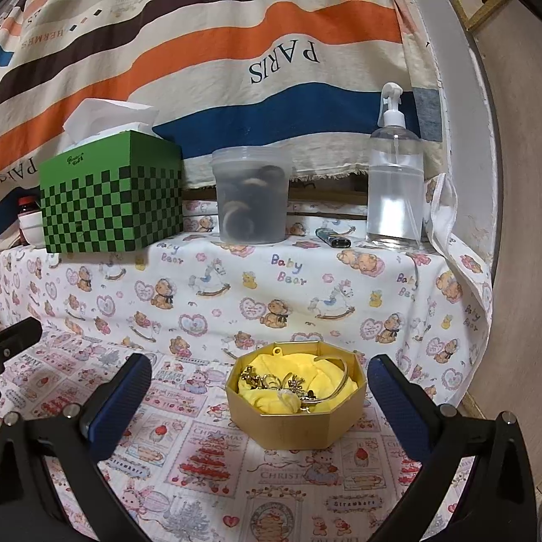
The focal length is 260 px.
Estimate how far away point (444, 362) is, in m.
0.254
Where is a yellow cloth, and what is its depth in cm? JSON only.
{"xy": [329, 375], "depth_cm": 23.1}
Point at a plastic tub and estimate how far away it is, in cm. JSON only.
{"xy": [250, 196], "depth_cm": 25.3}
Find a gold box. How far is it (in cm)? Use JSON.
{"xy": [296, 417], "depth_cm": 15.8}
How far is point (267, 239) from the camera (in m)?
0.271
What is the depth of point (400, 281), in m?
0.235
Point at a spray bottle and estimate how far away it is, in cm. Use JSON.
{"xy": [396, 175], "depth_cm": 24.6}
